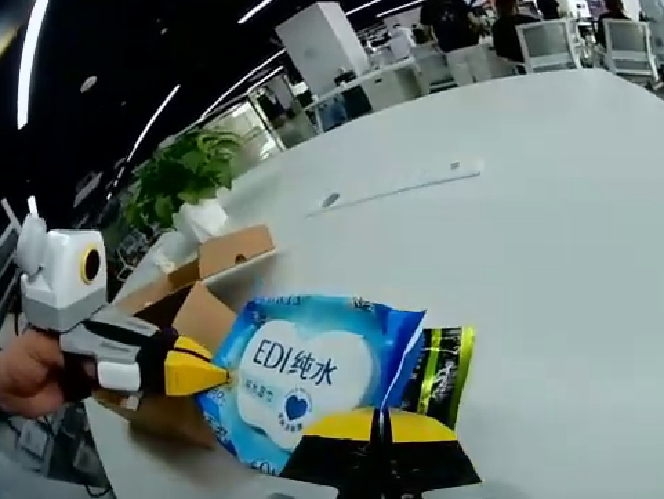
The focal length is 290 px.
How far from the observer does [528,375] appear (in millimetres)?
138

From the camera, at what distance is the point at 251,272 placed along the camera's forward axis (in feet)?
1.484

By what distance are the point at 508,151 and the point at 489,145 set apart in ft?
0.144

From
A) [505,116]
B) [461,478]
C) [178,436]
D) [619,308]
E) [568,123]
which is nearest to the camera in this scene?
[461,478]

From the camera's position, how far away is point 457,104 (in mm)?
610

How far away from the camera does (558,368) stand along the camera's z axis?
12.8cm

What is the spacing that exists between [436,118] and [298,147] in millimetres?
652

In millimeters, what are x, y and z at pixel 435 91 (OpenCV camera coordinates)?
(991, -1649, 2559)

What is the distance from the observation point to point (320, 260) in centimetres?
36.9

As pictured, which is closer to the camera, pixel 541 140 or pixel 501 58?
pixel 541 140

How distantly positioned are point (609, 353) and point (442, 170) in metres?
0.328

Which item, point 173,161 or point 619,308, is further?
point 173,161

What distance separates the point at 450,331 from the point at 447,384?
0.042 meters

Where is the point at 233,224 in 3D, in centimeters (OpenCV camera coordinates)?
(-25.7, -6.6, 73.3)

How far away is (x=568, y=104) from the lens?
1.196 ft

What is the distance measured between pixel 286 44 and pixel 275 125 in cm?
166.8

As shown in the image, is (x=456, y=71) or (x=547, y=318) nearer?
(x=547, y=318)

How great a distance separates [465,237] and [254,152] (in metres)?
5.495

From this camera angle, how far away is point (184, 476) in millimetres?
213

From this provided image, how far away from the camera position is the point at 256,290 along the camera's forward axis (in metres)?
0.402

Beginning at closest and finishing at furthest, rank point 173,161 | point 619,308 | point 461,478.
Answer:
point 461,478, point 619,308, point 173,161

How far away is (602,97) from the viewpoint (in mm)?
328

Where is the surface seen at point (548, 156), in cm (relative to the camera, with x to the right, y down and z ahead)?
(26.8, -12.6, 28.4)
